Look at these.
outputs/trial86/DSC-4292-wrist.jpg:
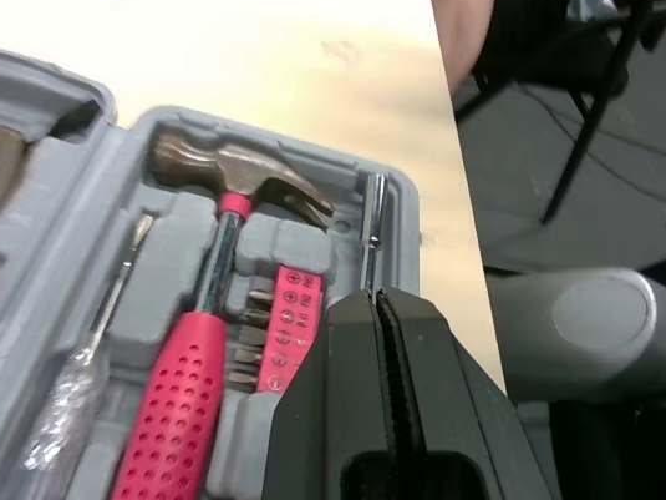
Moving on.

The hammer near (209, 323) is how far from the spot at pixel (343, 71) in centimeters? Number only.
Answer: 18.1
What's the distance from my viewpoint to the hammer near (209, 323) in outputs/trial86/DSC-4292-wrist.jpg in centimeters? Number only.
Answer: 15.8
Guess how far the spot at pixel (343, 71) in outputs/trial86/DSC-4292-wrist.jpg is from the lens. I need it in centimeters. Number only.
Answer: 28.1
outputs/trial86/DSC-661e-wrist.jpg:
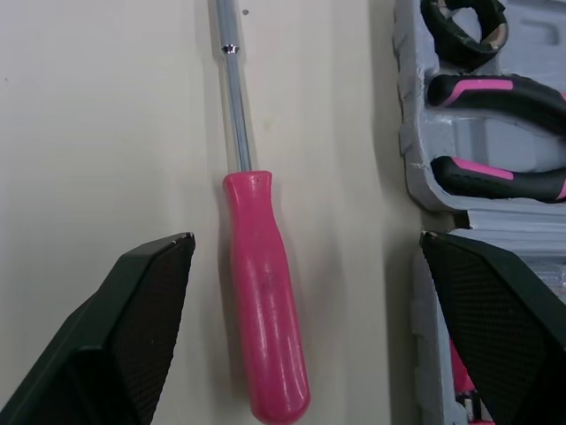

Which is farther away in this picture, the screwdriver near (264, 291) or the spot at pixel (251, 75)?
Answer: spot at pixel (251, 75)
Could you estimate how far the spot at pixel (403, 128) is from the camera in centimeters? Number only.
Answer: 15.0
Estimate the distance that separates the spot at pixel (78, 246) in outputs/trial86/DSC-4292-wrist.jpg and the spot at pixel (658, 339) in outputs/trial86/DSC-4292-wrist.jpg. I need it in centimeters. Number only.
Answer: 31.1
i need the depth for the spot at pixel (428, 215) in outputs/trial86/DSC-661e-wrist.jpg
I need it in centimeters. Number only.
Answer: 15.2
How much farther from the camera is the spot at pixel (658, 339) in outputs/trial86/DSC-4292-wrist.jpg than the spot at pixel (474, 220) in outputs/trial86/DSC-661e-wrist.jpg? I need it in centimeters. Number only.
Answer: 14.8
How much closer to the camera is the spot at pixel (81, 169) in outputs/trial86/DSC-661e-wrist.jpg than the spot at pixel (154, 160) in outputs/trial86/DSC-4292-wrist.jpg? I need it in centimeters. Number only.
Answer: 5.8
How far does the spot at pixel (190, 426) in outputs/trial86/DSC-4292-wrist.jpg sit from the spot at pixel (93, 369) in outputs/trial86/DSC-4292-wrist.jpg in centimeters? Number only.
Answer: 3.4
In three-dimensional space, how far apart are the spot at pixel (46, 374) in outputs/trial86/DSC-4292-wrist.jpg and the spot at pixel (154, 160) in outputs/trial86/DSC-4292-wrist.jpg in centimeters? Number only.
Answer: 9.0
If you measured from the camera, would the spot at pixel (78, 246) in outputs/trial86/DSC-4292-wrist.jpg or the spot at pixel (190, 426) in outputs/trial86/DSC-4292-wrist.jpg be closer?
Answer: spot at pixel (190, 426) in outputs/trial86/DSC-4292-wrist.jpg
